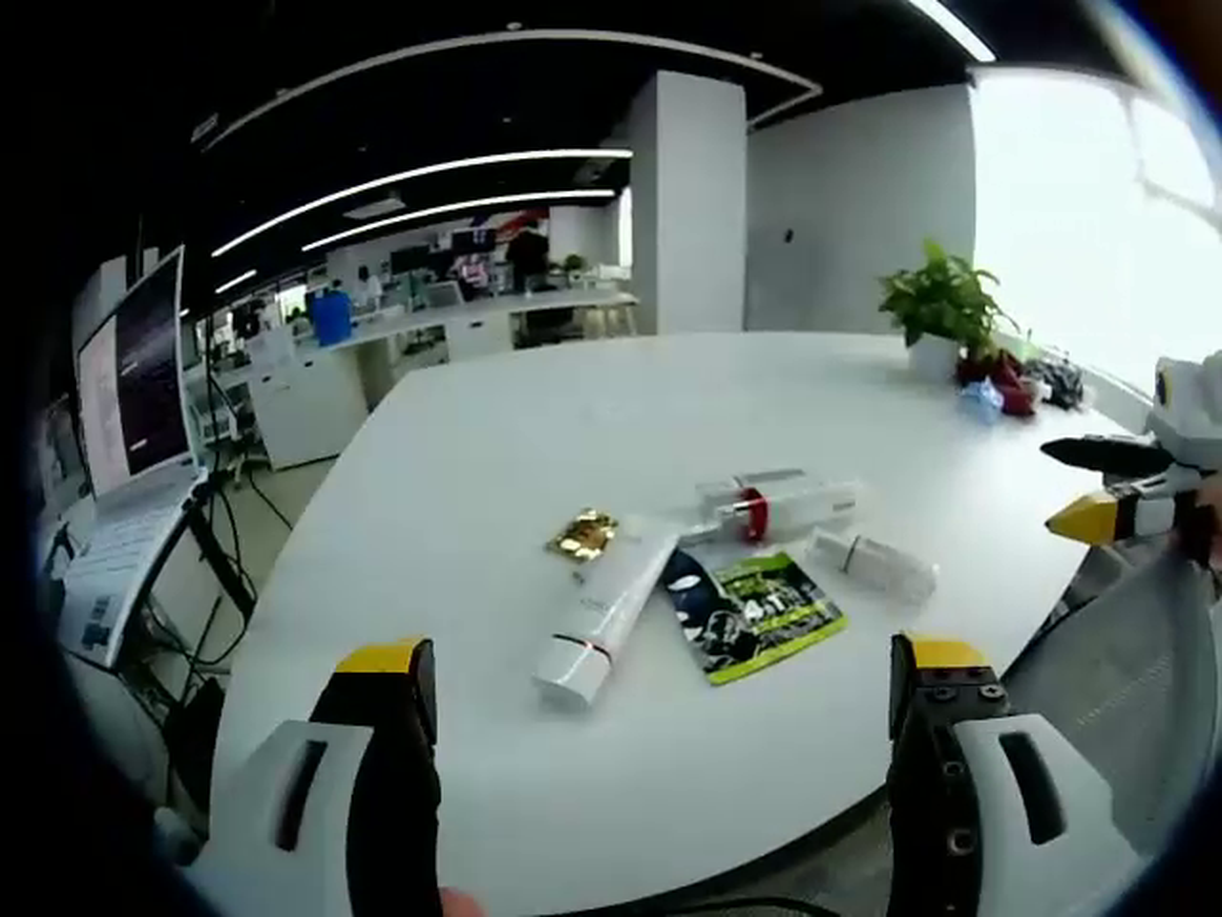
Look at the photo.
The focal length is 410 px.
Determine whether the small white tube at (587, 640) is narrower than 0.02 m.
No.
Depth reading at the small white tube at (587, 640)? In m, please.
0.236
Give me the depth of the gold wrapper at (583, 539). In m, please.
0.365
